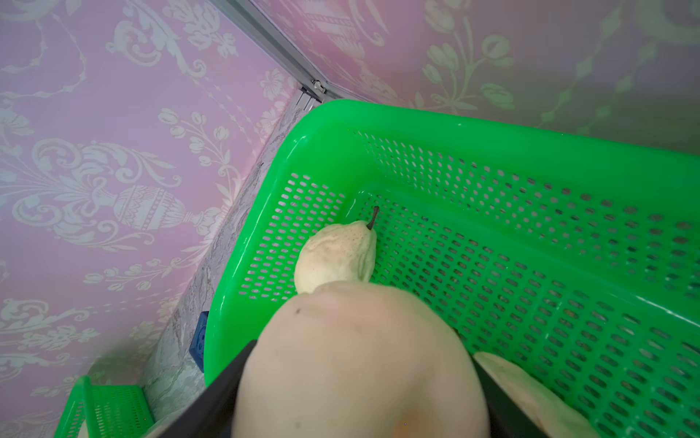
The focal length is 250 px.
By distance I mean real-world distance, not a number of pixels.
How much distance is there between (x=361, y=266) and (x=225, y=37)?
14.89 inches

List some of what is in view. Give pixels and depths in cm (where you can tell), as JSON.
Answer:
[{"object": "green basket", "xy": [530, 160], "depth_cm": 11.4}, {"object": "pear", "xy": [353, 379]}]

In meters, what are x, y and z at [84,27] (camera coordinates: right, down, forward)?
(-0.308, -0.201, 0.283)

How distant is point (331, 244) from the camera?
208 millimetres

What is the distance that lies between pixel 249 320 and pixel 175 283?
374 millimetres

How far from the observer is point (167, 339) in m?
0.50

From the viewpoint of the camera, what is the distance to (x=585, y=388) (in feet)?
0.48

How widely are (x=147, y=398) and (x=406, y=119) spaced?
2.255ft

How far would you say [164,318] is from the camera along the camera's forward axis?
1.794ft

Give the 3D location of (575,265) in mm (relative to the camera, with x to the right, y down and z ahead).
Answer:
(144, 30, 158)

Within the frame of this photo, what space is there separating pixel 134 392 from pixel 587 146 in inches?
29.41

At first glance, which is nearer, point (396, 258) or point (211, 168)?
point (396, 258)

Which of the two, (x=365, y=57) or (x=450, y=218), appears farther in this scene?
(x=365, y=57)

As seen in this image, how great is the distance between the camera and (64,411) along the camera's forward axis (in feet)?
1.55

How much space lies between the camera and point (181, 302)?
50.6cm

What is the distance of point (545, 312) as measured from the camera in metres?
0.17

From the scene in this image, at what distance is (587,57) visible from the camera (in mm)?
101

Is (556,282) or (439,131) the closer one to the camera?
(439,131)
